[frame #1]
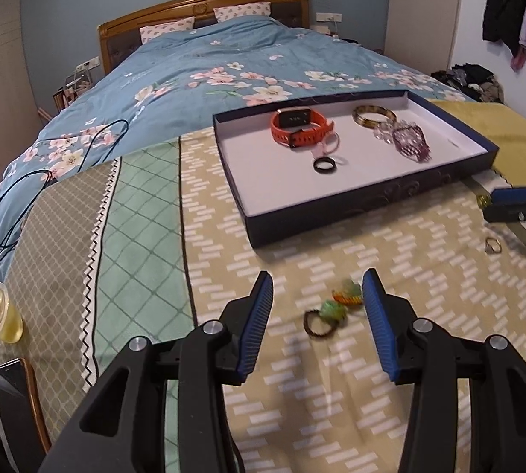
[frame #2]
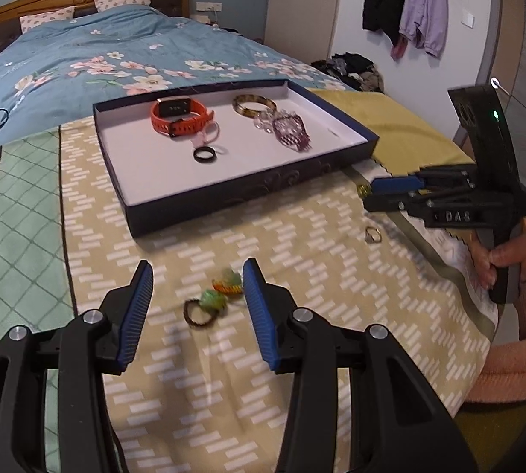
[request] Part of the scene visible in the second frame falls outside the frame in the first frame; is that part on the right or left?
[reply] Right
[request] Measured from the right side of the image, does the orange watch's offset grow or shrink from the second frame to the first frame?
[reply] Shrink
